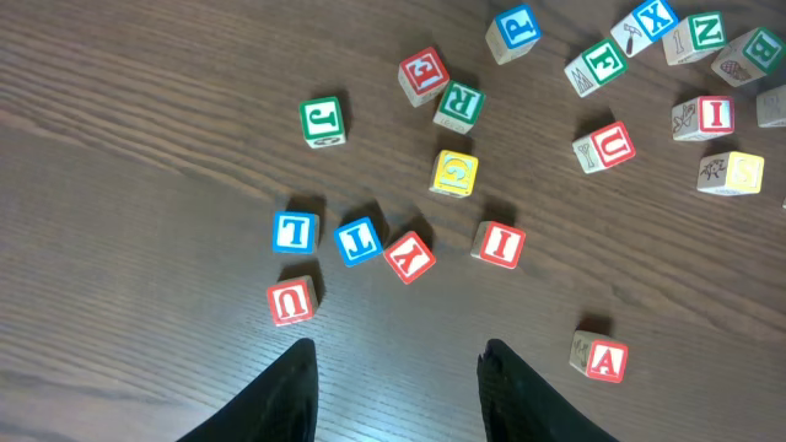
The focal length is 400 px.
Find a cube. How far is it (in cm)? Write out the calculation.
Position in the image: (732, 170)
Endpoints: (728, 196), (733, 151)
Size in the image = sqrt((733 - 728)**2 + (196 - 151)**2) = 45 px
Physical size ~ 3.7 cm
Depth = focal length * physical size / size in the image = 400 * 3.7 / 45 = 32.9 cm
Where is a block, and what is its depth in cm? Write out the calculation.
Position in the image: (424, 77)
Endpoints: (412, 57), (434, 97)
Size in the image = sqrt((434 - 412)**2 + (97 - 57)**2) = 46 px
Physical size ~ 3.5 cm
Depth = focal length * physical size / size in the image = 400 * 3.5 / 46 = 30.4 cm
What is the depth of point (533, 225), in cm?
34.2
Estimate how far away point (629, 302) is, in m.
0.345
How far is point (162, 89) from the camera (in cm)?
33.0
